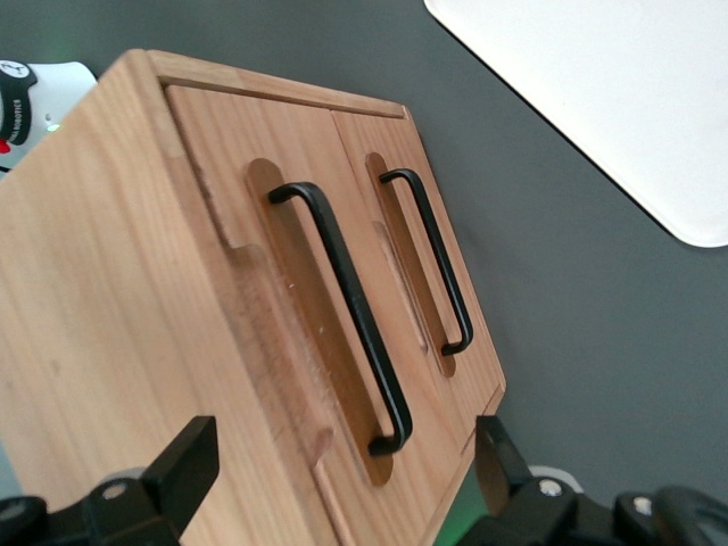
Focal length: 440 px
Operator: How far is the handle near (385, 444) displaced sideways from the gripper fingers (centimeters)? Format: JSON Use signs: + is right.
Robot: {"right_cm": 2}
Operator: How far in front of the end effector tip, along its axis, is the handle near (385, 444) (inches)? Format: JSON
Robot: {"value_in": 4}
